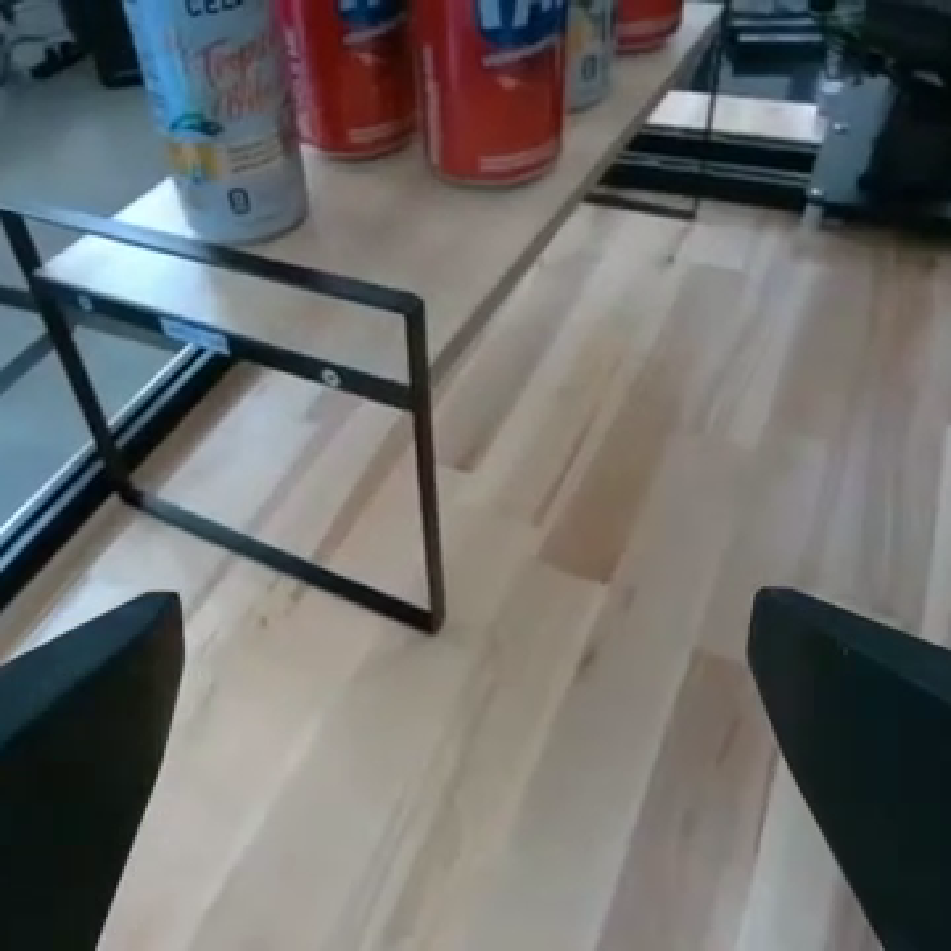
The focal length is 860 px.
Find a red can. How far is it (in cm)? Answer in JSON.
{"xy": [487, 40], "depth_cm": 34.0}
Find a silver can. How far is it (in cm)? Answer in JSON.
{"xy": [587, 51], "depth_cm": 41.8}
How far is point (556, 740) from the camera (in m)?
0.358
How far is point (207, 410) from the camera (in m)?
0.534
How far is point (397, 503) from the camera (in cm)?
46.3
